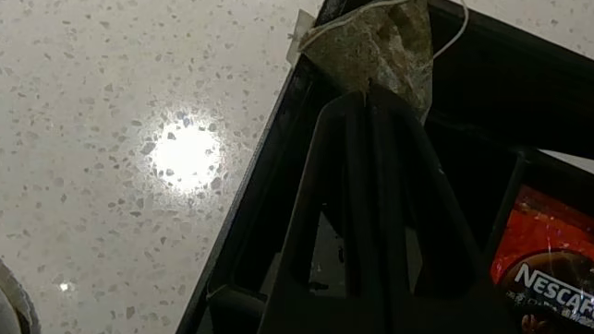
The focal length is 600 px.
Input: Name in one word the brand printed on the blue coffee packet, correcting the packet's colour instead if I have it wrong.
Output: Red
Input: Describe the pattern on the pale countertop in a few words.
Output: Speckled with small grey flecks
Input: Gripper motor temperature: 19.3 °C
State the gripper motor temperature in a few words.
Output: 19.3 °C
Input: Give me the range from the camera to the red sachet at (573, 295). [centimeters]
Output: 21.5 cm
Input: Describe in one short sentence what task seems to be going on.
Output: The gripper seems to be picking up or placing a tea bag at a black tray.
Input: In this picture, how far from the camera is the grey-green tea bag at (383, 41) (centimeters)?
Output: 17.6 cm
